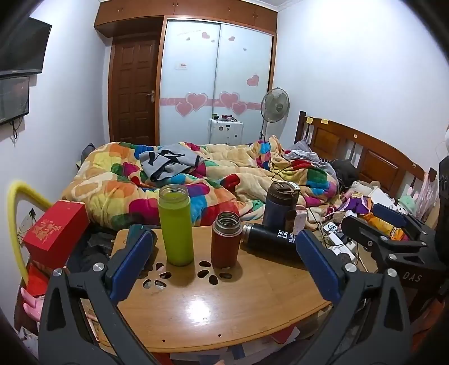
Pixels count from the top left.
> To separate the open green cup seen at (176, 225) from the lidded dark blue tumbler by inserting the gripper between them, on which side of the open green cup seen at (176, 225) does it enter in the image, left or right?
Right.
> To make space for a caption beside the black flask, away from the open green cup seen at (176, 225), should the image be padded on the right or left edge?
Right.
